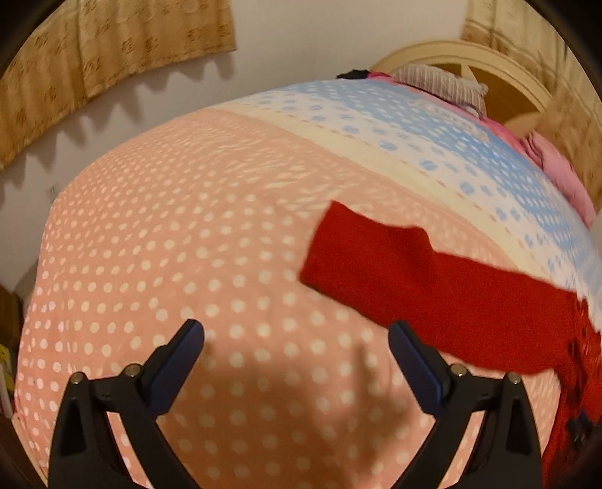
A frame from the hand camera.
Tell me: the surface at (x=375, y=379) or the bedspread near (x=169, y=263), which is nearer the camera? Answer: I'd say the surface at (x=375, y=379).
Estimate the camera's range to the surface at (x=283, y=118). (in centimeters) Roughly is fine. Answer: It's about 33 centimeters away.
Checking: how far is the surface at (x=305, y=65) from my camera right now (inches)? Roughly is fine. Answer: Its depth is about 52 inches.
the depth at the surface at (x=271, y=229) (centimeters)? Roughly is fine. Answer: That's 18 centimeters.
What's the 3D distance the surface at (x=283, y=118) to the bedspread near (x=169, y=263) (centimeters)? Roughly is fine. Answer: They're about 30 centimeters apart.
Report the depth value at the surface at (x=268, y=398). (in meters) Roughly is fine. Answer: 0.11 meters from the camera.
